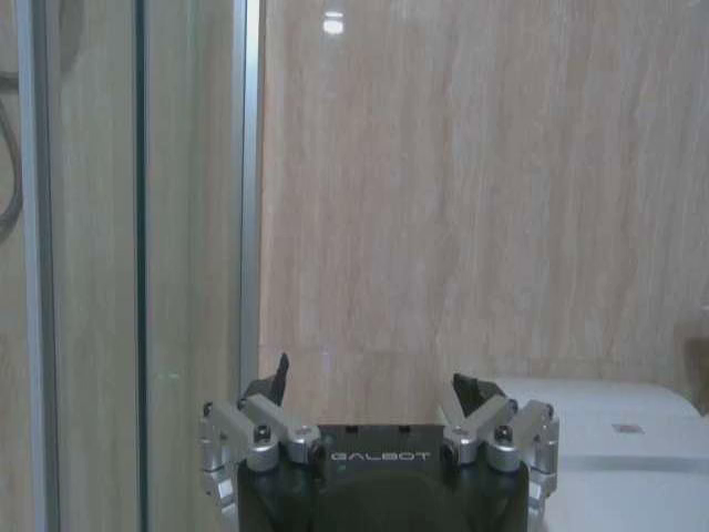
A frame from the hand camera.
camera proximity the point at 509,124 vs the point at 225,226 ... the point at 225,226
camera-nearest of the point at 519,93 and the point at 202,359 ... the point at 202,359
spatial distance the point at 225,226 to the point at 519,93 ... 58cm
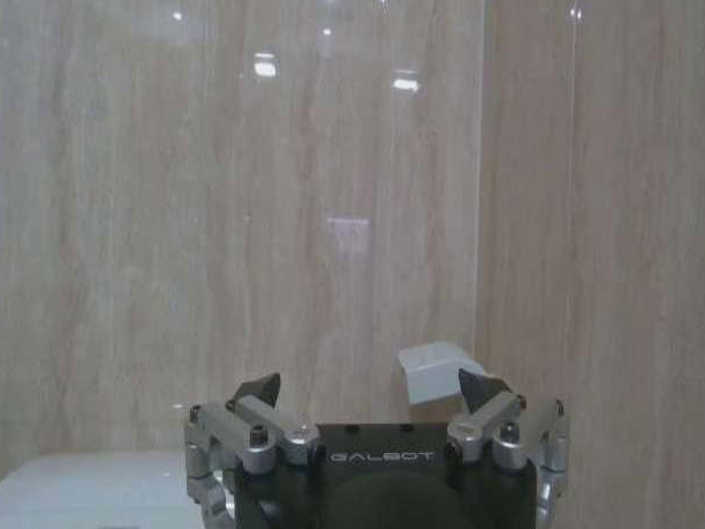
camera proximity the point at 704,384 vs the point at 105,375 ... the point at 704,384
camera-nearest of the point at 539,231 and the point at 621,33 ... the point at 621,33
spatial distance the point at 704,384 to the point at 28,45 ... 88cm
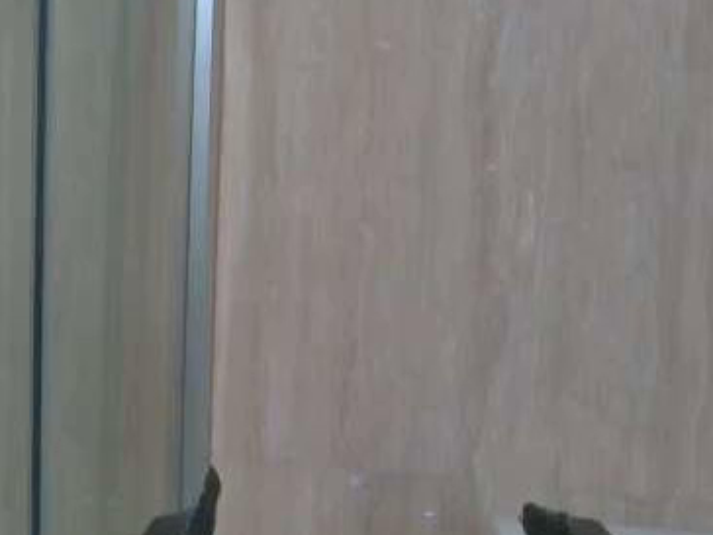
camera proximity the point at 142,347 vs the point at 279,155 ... the point at 142,347
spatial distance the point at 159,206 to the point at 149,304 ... 8cm
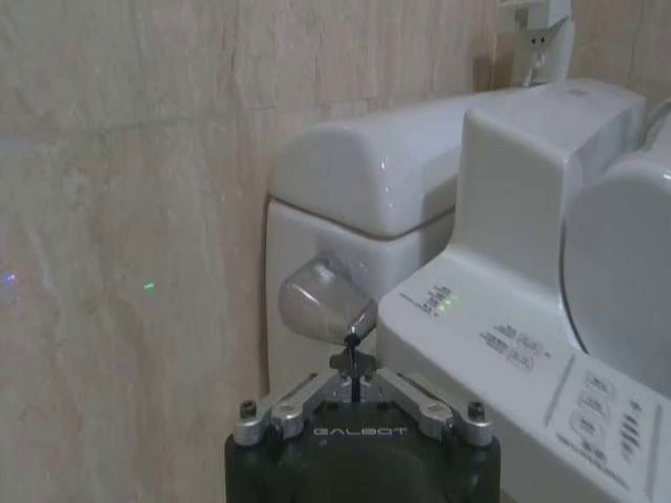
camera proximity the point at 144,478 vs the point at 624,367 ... the point at 624,367
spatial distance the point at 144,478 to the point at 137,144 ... 24cm
